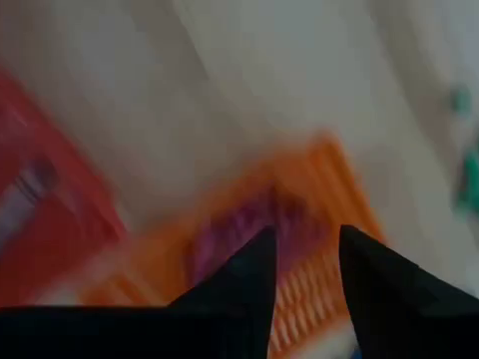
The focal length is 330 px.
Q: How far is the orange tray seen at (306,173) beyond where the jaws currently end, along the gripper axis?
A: 11.8 centimeters forward.
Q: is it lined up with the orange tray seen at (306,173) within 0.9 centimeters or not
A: No.
